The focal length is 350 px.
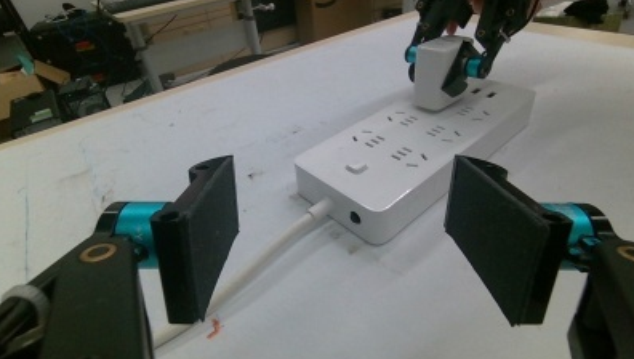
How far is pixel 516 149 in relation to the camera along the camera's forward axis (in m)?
0.29

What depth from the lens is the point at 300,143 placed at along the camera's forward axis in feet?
1.08

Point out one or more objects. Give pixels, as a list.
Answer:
- cord (250,268)

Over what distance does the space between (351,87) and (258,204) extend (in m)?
0.22

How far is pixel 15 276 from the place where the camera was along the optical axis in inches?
8.96

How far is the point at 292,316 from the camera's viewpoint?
0.615ft

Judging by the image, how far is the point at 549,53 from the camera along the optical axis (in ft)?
1.47

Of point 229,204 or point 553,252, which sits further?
point 229,204

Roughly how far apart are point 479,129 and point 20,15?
3.17 metres

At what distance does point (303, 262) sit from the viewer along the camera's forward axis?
216 mm

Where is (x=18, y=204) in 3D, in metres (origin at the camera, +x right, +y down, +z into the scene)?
(-0.259, 0.022, 0.293)

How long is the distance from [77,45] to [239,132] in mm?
2612

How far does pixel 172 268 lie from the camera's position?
2.96 inches

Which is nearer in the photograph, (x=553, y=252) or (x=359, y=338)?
(x=553, y=252)

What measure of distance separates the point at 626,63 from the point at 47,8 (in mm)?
3177

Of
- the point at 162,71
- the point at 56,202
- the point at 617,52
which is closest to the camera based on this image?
the point at 56,202

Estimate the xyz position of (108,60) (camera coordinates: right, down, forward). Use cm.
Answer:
(-148.1, -84.6, 240.2)

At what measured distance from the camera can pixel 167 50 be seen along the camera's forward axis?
5.987ft
